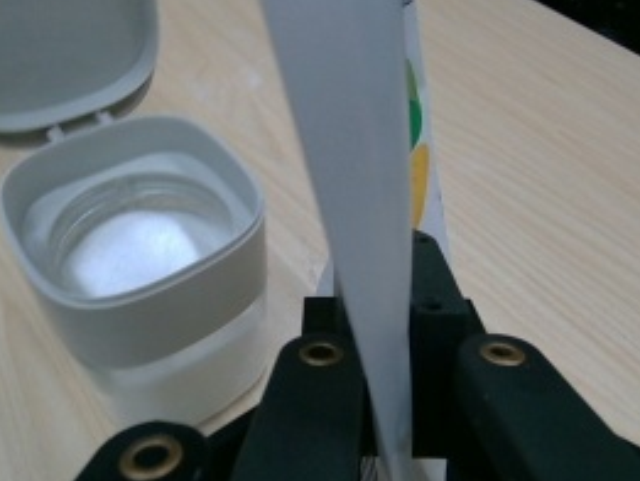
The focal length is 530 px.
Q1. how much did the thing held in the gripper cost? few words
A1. Can't tell from the photo

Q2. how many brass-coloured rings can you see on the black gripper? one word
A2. Three

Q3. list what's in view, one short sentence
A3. A light grey container with its lid open, a flat whitish item with green and yellow print, and a black gripper over a pale wood-grain surface.

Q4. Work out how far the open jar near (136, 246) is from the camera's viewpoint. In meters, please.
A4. 0.193 m or so.

